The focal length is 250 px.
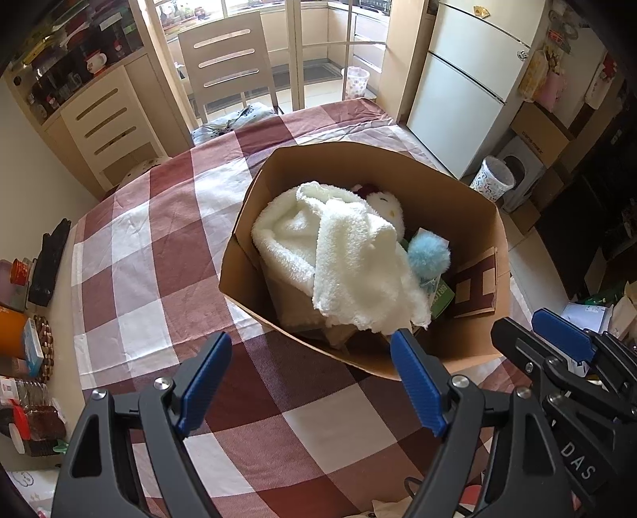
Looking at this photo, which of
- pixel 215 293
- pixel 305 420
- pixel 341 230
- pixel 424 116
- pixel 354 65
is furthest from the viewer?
pixel 354 65

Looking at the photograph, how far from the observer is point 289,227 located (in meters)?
0.199

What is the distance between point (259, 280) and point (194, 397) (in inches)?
6.58

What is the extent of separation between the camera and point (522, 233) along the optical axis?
118.9 centimetres

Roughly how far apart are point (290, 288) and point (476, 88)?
140.2 centimetres

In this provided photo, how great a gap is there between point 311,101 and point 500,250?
6.503 ft

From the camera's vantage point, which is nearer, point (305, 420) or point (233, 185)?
point (305, 420)

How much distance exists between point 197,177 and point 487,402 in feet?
1.611

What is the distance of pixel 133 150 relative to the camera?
77.1 cm

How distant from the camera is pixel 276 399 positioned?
0.905ft

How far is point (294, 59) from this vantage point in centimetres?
106.2

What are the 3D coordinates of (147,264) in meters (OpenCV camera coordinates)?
(-0.275, -0.004, 0.343)

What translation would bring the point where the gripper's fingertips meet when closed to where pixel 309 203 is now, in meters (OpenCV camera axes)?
(-0.001, -0.082, 0.046)

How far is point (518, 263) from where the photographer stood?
43.99 inches

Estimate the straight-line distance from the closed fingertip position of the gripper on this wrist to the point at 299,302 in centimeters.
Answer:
8.8

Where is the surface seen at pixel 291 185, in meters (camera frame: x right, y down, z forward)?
(-0.022, -0.085, 0.248)

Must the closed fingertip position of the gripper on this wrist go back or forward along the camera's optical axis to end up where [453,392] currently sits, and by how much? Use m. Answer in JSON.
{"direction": "back", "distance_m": 0.062}

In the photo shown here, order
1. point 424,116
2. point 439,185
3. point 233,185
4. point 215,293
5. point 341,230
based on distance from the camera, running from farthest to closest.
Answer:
point 424,116 → point 233,185 → point 215,293 → point 439,185 → point 341,230

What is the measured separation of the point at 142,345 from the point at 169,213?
230 mm

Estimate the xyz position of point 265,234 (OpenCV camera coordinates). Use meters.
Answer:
(-0.038, -0.027, 0.198)

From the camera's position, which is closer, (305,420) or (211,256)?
(305,420)

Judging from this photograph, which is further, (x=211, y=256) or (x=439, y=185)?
(x=211, y=256)

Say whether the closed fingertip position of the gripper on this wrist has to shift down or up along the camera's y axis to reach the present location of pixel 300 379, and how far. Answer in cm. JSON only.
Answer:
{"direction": "down", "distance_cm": 10.6}

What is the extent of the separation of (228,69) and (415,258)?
110.0cm

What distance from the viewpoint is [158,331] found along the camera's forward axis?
0.304 metres

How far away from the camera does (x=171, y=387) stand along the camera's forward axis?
71 millimetres

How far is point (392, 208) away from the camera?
23.1 centimetres
